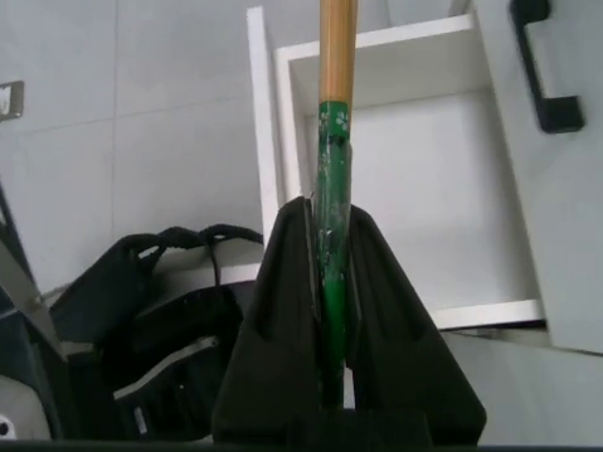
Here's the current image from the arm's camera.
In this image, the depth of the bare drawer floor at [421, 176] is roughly 578 mm.
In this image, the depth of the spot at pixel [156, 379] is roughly 688 mm.
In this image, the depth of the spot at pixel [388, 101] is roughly 563 mm.
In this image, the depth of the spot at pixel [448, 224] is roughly 559 mm.
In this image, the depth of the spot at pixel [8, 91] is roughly 1208 mm.
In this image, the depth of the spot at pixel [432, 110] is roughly 588 mm.
